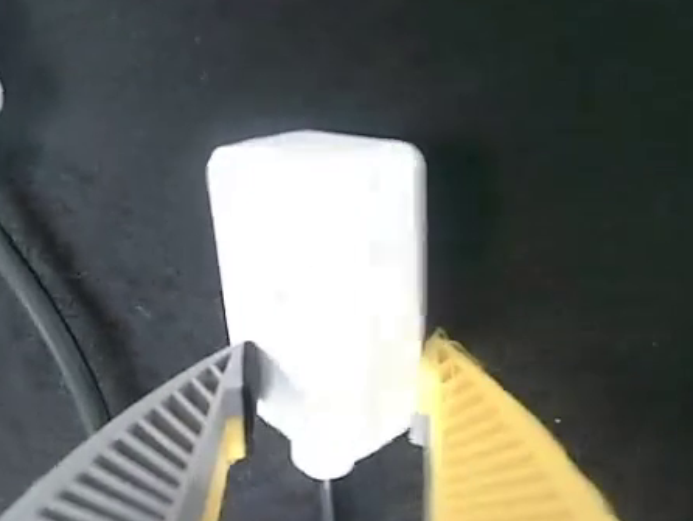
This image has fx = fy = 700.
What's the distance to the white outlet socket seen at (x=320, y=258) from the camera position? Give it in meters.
Somewhere near 0.118m.
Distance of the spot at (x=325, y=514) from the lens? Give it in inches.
About 6.7in from the camera.
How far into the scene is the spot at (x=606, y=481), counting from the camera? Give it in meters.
Its depth is about 0.160m.
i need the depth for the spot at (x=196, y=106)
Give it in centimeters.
Roughly 14.2cm.
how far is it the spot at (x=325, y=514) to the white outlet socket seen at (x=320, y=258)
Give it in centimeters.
They're about 8.1cm apart.
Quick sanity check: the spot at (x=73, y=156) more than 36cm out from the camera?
no
